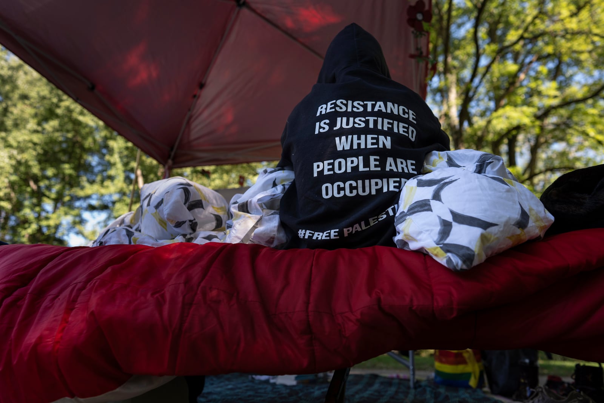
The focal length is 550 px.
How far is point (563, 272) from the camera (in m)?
1.41
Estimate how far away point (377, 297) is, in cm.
140.0
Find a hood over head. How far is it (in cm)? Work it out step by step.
Location: (352, 55)
Endpoints: (321, 67), (379, 45)
Apparent span = sqrt((379 - 321)**2 + (67 - 45)**2) = 62 px
Physical span ~ 25.9 cm
Distance from the camera = focal length * physical span / apparent span = 550 * 25.9 / 62 = 229.8 cm
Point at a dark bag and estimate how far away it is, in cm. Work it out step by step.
Location: (507, 368)
Endpoints: (489, 383), (532, 348)
Apparent span = sqrt((532 - 489)**2 + (383 - 348)**2) = 55 px
Physical span ~ 32.7 cm
Distance from the camera = focal length * physical span / apparent span = 550 * 32.7 / 55 = 327.0 cm
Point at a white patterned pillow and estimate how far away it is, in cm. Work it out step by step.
Location: (466, 209)
Endpoints: (397, 210), (545, 209)
Apparent span = sqrt((545 - 397)**2 + (210 - 209)**2) = 148 px
Physical span ~ 39.5 cm
Distance from the camera = focal length * physical span / apparent span = 550 * 39.5 / 148 = 146.8 cm
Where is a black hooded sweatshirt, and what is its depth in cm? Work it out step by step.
Location: (353, 149)
Endpoints: (330, 248), (377, 42)
Apparent span = sqrt((377 - 330)**2 + (248 - 42)**2) = 211 px
Physical span ~ 72.5 cm
Distance from the camera = focal length * physical span / apparent span = 550 * 72.5 / 211 = 189.0 cm
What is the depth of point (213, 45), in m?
4.28
